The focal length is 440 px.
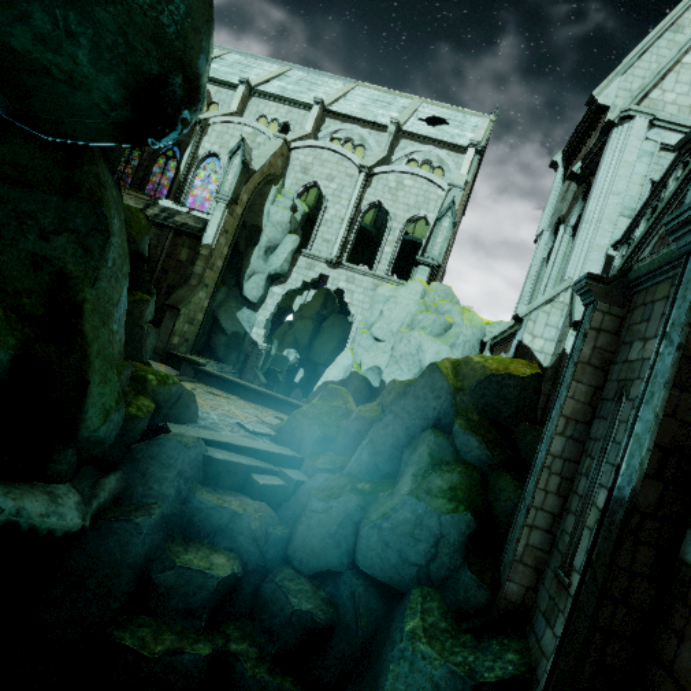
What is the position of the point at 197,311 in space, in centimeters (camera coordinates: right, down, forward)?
(-831, -191, 2537)

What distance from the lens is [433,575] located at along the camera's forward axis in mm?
8151

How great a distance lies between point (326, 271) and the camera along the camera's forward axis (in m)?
28.1

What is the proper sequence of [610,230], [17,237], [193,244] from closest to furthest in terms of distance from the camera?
[17,237], [610,230], [193,244]

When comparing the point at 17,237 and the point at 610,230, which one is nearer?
the point at 17,237

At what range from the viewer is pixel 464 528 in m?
8.06

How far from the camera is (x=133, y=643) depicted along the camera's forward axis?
7833 millimetres

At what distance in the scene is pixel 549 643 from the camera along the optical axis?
20.5 feet

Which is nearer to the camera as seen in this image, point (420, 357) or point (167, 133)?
point (167, 133)

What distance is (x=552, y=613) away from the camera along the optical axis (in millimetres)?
6505

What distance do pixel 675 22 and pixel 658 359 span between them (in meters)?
19.0

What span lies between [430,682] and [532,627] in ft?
6.25

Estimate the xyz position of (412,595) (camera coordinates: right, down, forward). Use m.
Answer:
(1.28, 4.71, 8.07)

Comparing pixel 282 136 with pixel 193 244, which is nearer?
pixel 193 244

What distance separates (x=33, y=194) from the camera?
7478 millimetres

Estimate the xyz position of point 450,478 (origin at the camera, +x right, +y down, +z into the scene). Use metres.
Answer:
(2.16, 2.71, 8.76)

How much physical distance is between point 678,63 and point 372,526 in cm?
1591

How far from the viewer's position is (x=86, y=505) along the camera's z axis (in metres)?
8.02

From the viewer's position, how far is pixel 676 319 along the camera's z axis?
4.81 metres

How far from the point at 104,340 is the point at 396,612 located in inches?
296

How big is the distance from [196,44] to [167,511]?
27.7 ft

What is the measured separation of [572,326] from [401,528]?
7172 mm

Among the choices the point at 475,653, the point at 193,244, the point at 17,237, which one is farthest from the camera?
the point at 193,244
